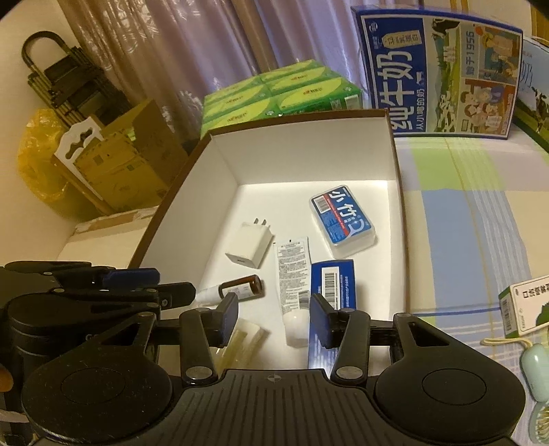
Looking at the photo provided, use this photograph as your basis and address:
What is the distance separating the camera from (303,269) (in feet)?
0.96

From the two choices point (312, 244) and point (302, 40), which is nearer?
point (312, 244)

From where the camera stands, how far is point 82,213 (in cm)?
114.5

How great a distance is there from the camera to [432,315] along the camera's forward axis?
0.23 meters

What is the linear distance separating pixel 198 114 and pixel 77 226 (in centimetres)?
100.3

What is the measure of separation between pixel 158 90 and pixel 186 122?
0.30m

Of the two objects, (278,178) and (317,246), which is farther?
(278,178)

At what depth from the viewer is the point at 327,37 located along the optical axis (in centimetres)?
96.3

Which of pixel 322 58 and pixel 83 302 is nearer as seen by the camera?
pixel 83 302

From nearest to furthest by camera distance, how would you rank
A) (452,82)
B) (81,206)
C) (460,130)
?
(452,82) → (460,130) → (81,206)

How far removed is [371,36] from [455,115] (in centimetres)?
19.3

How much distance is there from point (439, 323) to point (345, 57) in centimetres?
129.3

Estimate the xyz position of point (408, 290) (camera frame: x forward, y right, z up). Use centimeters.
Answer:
(14.2, 8.3, -3.3)

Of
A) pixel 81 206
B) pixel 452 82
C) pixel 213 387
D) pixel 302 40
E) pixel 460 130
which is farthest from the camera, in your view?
pixel 81 206

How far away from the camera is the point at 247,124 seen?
31.9 centimetres

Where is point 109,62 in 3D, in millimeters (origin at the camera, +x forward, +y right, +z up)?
(1089, -1050, 1113)

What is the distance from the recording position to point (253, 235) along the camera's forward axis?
32.2cm

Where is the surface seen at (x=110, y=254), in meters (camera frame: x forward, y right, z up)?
(0.903, -0.678, -0.068)

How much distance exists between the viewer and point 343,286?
0.21 meters

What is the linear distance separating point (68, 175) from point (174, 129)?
2.670 feet

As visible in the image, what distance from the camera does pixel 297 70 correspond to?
1.454 ft

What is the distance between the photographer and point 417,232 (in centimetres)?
28.3

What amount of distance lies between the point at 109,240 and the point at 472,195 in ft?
3.97
